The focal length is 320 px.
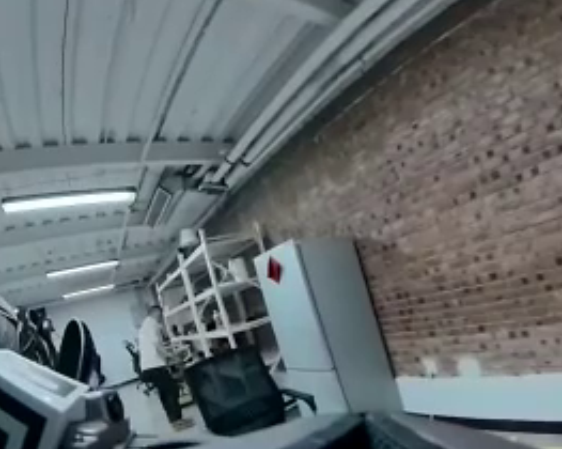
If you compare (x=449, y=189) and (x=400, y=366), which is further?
(x=400, y=366)

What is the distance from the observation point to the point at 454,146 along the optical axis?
5.141 feet

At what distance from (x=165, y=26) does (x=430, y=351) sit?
2544mm

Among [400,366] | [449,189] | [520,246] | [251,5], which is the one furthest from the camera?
[400,366]

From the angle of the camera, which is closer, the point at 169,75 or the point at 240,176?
the point at 169,75

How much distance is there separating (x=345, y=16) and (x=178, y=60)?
1.074 metres

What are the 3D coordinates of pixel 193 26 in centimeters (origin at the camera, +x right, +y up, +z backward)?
(-55.4, 114.5, -180.7)

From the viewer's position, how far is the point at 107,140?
2.713m

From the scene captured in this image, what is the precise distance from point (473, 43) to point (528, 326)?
1.540m

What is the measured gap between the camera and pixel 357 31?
1.673 metres

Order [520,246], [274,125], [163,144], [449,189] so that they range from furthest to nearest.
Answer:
[163,144] → [274,125] → [449,189] → [520,246]

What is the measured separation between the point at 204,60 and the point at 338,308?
188.3 centimetres

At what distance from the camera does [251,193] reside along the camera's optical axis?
3.458 metres

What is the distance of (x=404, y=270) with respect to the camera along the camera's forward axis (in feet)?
6.298

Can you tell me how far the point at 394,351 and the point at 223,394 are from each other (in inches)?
45.98

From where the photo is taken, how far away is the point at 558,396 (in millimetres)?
1120

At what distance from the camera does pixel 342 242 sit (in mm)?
2159

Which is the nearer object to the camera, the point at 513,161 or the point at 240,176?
the point at 513,161

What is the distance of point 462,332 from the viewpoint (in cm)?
160.3

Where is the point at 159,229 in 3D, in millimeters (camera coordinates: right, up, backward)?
(-1732, -63, -4682)

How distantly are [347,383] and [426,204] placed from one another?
47.05 inches

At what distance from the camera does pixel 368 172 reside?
2.102 metres

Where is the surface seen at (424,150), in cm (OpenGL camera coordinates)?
(80.9, 44.3, -172.8)
